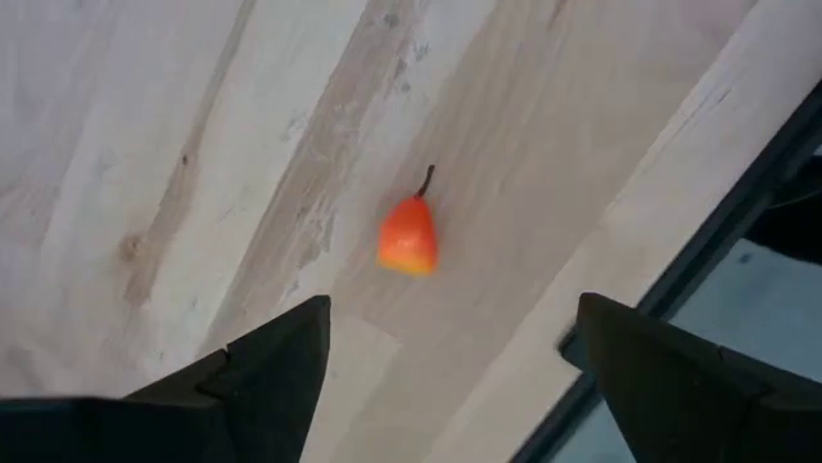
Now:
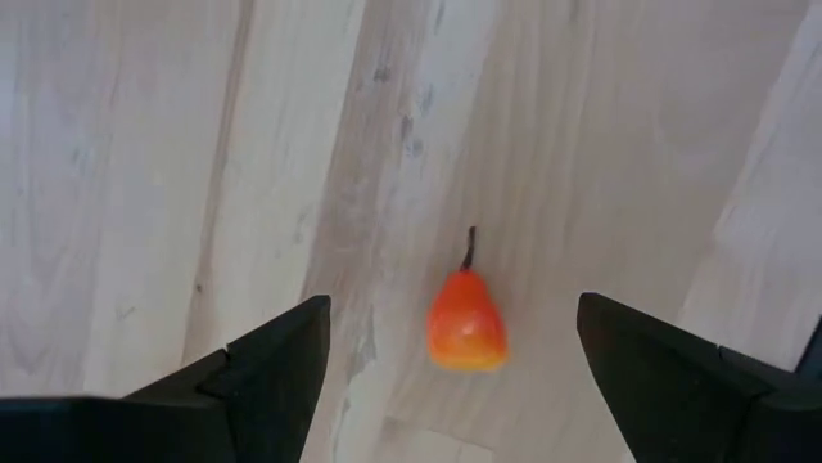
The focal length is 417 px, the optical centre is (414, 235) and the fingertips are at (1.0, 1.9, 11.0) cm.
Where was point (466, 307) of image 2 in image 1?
[410, 226]
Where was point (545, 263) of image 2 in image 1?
[479, 207]
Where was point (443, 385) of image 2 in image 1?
[378, 281]
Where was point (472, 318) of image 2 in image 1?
[413, 235]
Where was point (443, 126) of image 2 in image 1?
[430, 78]
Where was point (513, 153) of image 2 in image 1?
[478, 116]
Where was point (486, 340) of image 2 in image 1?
[421, 254]
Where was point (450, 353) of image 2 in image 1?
[389, 258]
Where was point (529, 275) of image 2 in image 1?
[465, 214]
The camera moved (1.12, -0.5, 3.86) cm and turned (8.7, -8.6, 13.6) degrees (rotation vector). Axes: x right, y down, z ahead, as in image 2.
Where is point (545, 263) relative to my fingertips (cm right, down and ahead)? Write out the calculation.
Match in image 1: (479, 207)
Lens distortion: small
Without the rotation = (479, 207) rotated by (-8.7, 8.6, -13.6) degrees = (543, 247)
Shift in y = 247 − 263 = -16 px
Pixels from centre = 247 − 235 = 12 px
Depth = (focal length × move down − pixels from centre × move ahead) / shift = (417 × (-0.5) − 12 × 3.86) / (-16) = (-208.5 − 46.32) / (-16) = -254.82 / (-16) = 15.9 cm
Right of the camera = (x − centre x) × depth / focal length = (545 − 414) × 15.9 / 417 = 5.0 cm
Down from the camera = (y − centre y) × depth / focal length = (263 − 235) × 15.9 / 417 = 1.1 cm
From the fingertips = (right, down, depth) − fingertips = (5.0, 1.1, 15.9) − (1.0, 1.9, 11.0) = (4.0, -0.8, 4.9) cm
Between the fingers? no
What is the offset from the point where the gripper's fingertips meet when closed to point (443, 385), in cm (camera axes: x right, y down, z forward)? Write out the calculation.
Match in image 1: (378, 281)
Lens distortion: small
Without the rotation = (378, 281) rotated by (-8.7, 8.6, -13.6) degrees = (460, 346)
Shift in y = 346 − 385 = -39 px
Pixels from centre = 346 − 235 = 111 px
Depth = (focal length × move down − pixels from centre × move ahead) / shift = (417 × (-0.5) − 111 × 3.86) / (-39) = (-208.5 − 428.46) / (-39) = -636.96 / (-39) = 16.3 cm
Right of the camera = (x − centre x) × depth / focal length = (443 − 414) × 16.3 / 417 = 1.1 cm
Down from the camera = (y − centre y) × depth / focal length = (385 − 235) × 16.3 / 417 = 5.9 cm
From the fingertips = (right, down, depth) − fingertips = (1.1, 5.9, 16.3) − (1.0, 1.9, 11.0) = (0.1, 4.0, 5.3) cm
Between the fingers? no
